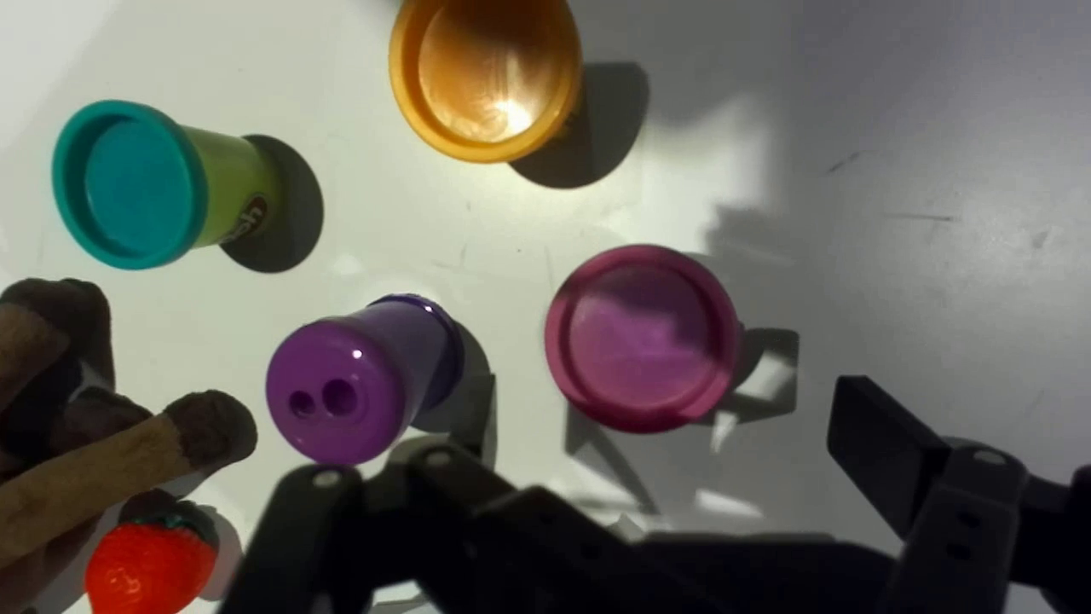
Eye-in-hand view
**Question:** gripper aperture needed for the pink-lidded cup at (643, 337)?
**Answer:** About 51 mm.

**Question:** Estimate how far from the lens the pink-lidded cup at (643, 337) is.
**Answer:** About 167 mm.

